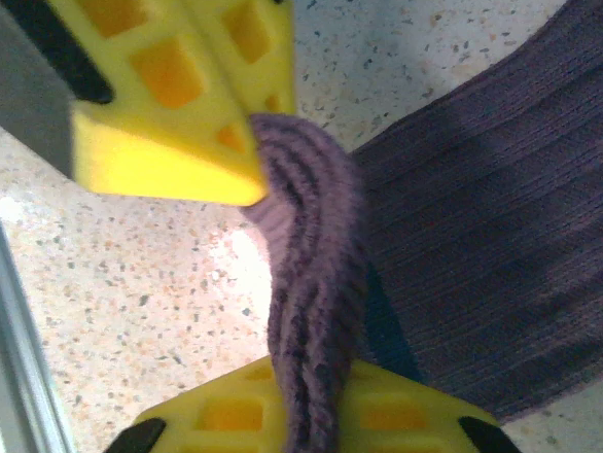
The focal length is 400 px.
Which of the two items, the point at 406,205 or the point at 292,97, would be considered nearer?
the point at 292,97

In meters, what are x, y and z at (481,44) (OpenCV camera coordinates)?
(0.055, -0.056, 0.122)

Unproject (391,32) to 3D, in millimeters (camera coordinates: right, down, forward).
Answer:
(30, -65, 135)

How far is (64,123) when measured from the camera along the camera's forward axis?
0.06 m

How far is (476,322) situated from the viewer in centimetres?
11.2

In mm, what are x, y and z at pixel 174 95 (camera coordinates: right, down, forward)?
(-23, -24, 73)

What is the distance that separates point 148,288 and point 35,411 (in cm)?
8.6

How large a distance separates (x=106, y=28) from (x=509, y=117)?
10.5cm

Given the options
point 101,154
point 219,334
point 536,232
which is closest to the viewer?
point 101,154

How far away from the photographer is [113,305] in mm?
170

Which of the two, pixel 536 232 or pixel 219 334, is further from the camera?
pixel 219 334

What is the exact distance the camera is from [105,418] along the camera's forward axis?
16.4cm

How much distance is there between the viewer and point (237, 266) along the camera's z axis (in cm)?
14.7

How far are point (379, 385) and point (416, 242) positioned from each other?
0.187ft

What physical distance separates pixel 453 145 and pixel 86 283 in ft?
0.53

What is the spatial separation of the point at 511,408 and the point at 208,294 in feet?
0.34

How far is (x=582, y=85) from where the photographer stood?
10.9cm

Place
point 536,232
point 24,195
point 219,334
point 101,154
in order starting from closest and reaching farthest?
1. point 101,154
2. point 536,232
3. point 219,334
4. point 24,195

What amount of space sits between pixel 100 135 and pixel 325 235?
0.04 meters

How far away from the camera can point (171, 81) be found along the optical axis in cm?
7.2

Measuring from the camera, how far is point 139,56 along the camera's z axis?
0.06m

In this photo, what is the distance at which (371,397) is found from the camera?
0.07 m

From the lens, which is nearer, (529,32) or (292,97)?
(292,97)
